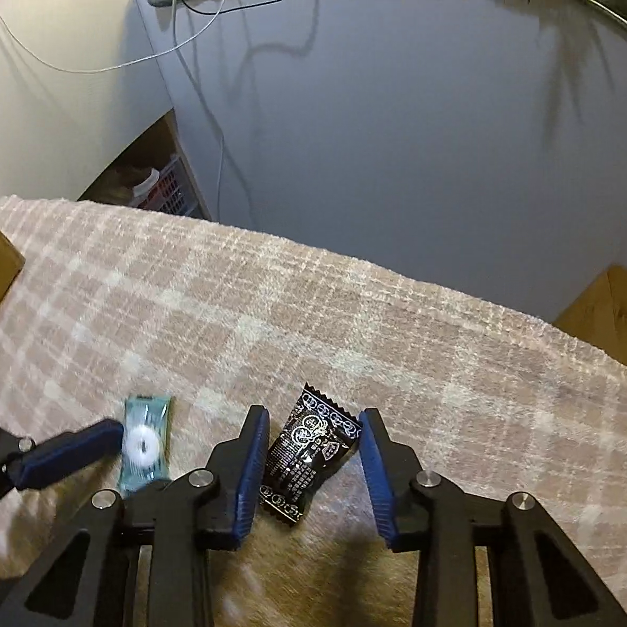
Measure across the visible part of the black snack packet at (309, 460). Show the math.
Physical size ~ 2.4 cm
Opposite edges: (274, 440), (330, 472)
Size in the image = sqrt((330 - 274)**2 + (472 - 440)**2) = 64 px
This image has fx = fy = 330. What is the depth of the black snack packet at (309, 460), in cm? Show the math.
Depth = focal length * physical size / size in the image = 330 * 2.4 / 64 = 12.4 cm
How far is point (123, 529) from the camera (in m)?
0.060
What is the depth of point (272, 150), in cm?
58.9
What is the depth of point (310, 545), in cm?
10.8
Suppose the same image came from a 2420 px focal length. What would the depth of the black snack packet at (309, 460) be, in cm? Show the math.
Depth = focal length * physical size / size in the image = 2420 * 2.4 / 64 = 90.8 cm
